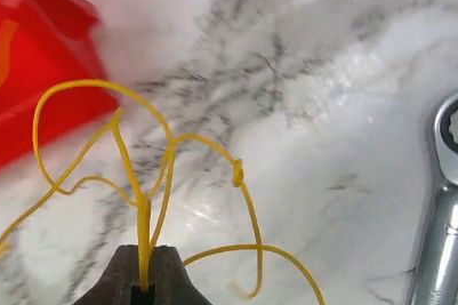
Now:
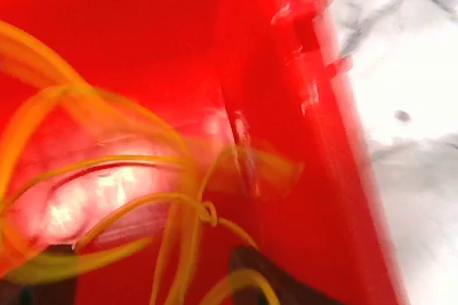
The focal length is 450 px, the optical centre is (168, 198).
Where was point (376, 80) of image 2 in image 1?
out of view
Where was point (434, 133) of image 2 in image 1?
out of view
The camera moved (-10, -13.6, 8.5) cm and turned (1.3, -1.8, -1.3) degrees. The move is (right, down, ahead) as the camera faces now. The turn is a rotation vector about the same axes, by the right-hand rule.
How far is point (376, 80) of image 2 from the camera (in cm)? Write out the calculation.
Same point in image 1: out of view, so can't triangulate
Estimated depth ≈ 15.1 cm
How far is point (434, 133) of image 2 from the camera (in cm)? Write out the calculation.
Same point in image 1: out of view, so can't triangulate
Estimated depth ≈ 14.6 cm
